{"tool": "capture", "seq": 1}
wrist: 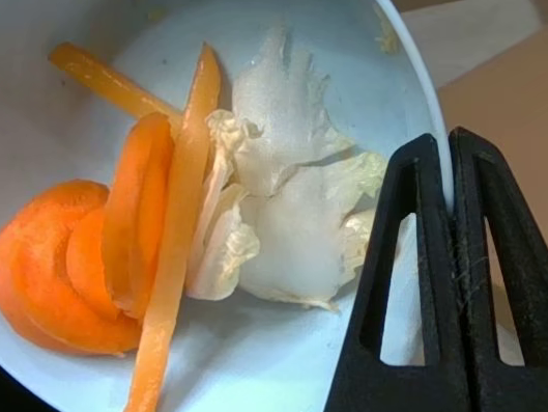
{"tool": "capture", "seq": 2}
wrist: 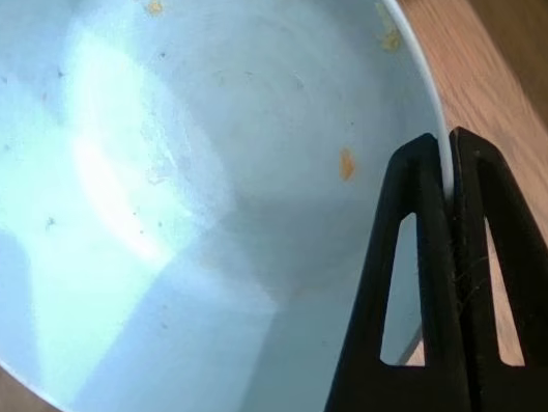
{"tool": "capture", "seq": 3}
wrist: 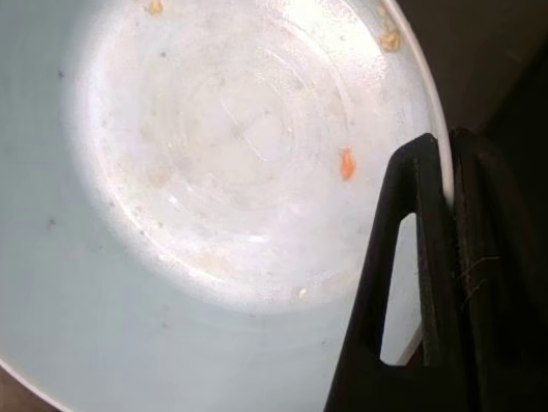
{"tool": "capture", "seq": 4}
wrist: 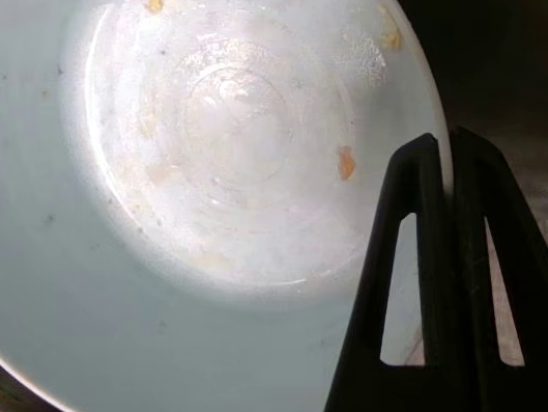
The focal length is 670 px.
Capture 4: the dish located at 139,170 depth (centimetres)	20
